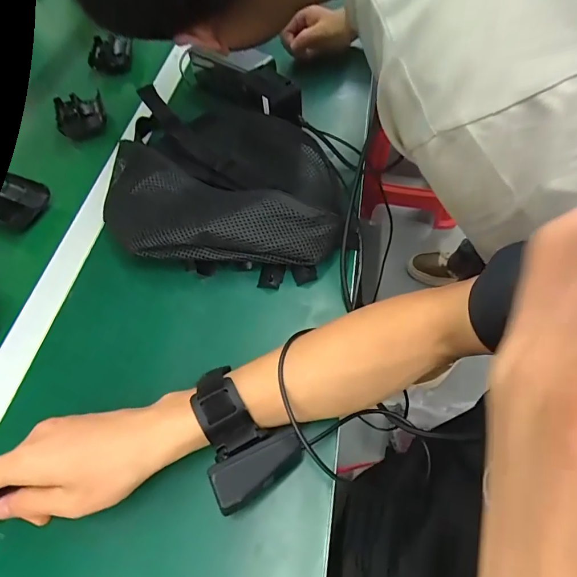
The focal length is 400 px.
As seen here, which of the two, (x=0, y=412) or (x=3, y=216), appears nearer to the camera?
(x=0, y=412)

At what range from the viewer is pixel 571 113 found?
0.862 feet

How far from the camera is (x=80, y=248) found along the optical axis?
0.442 m

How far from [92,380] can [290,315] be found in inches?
8.29

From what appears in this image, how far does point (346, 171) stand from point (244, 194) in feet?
0.470

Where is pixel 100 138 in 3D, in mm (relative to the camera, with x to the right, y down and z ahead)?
(-272, -217, 582)

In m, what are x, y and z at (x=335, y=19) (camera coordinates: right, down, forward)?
(0.064, -0.364, 0.545)

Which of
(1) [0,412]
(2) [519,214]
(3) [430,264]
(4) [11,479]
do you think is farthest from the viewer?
(3) [430,264]

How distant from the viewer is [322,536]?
0.296 meters

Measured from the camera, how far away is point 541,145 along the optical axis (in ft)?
0.910

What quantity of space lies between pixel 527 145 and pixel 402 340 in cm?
16.0

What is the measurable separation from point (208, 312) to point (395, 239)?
1174 millimetres

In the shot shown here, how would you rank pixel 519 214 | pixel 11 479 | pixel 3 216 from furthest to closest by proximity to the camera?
pixel 3 216 → pixel 519 214 → pixel 11 479

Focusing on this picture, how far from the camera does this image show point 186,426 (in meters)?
0.293

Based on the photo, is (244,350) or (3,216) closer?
(244,350)

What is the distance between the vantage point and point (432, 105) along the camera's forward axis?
275mm

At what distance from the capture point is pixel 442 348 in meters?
0.304

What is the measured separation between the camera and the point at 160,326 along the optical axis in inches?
16.13

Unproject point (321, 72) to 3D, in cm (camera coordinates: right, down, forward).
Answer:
(5.0, -33.0, 61.4)

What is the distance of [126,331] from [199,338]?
7.4cm

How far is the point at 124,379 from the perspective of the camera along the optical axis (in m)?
0.411

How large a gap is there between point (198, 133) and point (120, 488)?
15.95 inches

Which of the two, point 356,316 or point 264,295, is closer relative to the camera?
point 356,316
